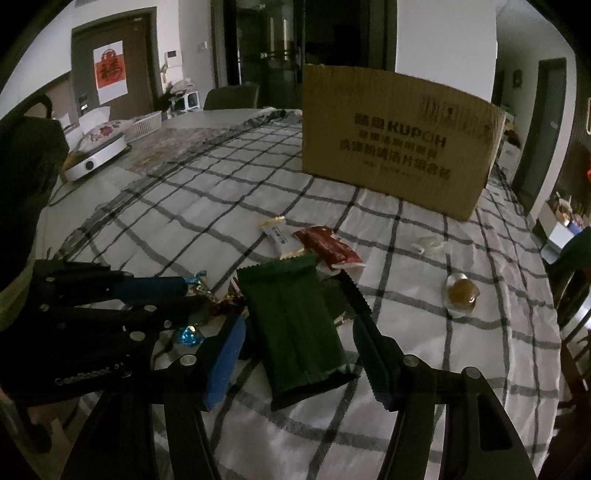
**Question:** Estimate the real-world distance between point (290, 428) and point (284, 99). Use a full sentence.
**Answer:** The real-world distance between point (290, 428) and point (284, 99) is approximately 196 centimeters.

**Question:** What margin of depth does point (221, 141) have over point (351, 107)? Use a full sentence.
**Answer:** Along the depth axis, point (221, 141) lies beyond point (351, 107) by 24 centimeters.

**Question:** Need to know the nearer one: point (194, 321) or point (284, 99). Use a full sentence.
**Answer:** Looking at point (194, 321) and point (284, 99), the camera sits closer to point (194, 321).

**Question:** What's the length of the vector from point (221, 141) to point (194, 321)? Use a full sentence.
**Answer:** The segment joining point (221, 141) and point (194, 321) has a length of 44 centimeters.

**Question:** camera distance: point (332, 205) less than point (290, 428)? (Y/N)
**Answer:** N

**Question:** Compute the depth of point (349, 428) in camera coordinates. Use a full sentence.
**Answer:** The camera is separated from point (349, 428) by 10 centimeters.

